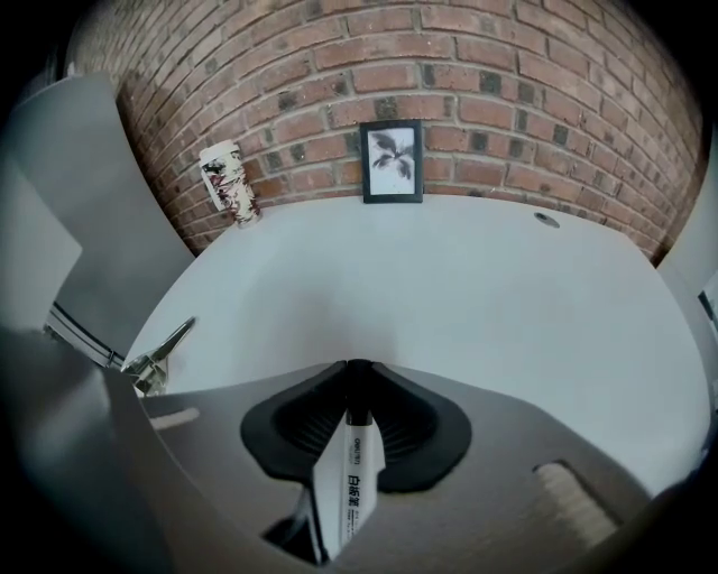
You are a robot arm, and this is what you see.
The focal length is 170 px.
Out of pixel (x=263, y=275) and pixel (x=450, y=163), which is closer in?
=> pixel (x=263, y=275)
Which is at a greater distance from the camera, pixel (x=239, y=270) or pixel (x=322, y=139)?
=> pixel (x=322, y=139)
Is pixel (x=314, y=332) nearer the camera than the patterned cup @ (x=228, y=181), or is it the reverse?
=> pixel (x=314, y=332)
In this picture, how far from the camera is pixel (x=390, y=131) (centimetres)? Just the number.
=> 23.4
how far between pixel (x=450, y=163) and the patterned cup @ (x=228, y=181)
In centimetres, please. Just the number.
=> 43.3
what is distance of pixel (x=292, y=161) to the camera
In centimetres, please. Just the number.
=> 31.3
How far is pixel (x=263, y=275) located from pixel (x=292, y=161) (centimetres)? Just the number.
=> 27.7
